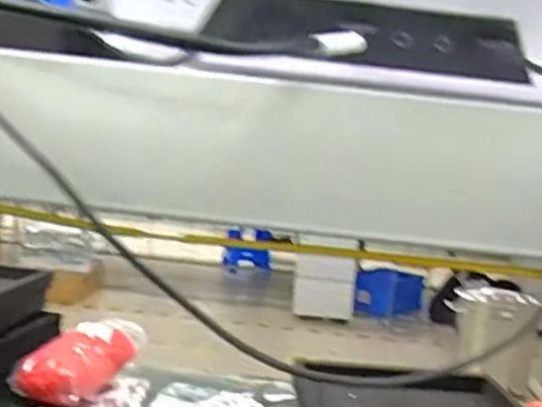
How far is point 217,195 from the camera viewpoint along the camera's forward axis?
23.8 centimetres

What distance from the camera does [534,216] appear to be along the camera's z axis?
9.26 inches

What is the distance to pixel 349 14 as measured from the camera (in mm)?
311

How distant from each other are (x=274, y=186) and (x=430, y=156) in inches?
2.14

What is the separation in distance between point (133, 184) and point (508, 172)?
0.13 m

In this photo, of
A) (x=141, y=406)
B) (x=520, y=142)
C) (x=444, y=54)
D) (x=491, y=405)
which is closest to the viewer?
(x=520, y=142)

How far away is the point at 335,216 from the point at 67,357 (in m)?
0.91

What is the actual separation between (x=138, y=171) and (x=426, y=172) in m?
0.10

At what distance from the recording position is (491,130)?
23.5 centimetres

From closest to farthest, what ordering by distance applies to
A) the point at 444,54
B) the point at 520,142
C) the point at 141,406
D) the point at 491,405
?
the point at 520,142
the point at 444,54
the point at 491,405
the point at 141,406

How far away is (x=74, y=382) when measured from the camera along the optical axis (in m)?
1.02

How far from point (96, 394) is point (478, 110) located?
1.00 metres

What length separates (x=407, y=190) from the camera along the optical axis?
0.24 metres

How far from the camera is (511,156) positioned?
0.23 metres

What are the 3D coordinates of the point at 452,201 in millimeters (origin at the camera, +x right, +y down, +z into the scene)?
(62, -1, 240)

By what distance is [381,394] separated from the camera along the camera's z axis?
0.98 m

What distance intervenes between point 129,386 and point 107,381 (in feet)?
0.19

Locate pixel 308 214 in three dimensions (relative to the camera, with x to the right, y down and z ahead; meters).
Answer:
(0.013, 0.004, 0.240)

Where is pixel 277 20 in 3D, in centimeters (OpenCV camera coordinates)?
(0.3, -8.0, 30.6)

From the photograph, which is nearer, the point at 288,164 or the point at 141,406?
the point at 288,164

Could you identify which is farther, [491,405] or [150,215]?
[491,405]

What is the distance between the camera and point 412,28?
0.31 m

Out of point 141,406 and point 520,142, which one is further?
point 141,406
